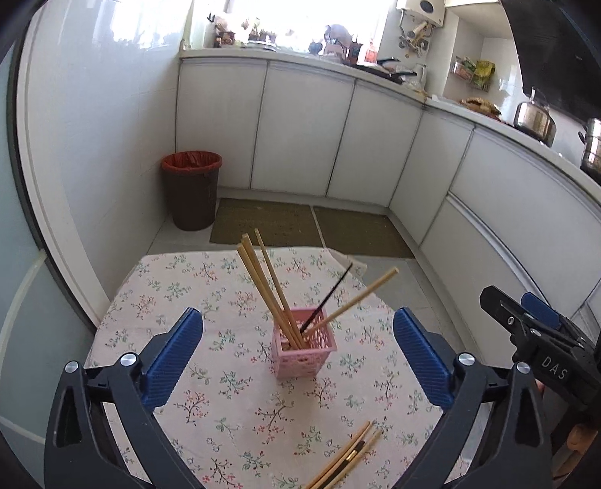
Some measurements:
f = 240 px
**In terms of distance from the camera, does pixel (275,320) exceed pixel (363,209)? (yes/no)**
No.

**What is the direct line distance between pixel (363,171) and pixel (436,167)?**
0.397 m.

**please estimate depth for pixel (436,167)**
0.917 m.

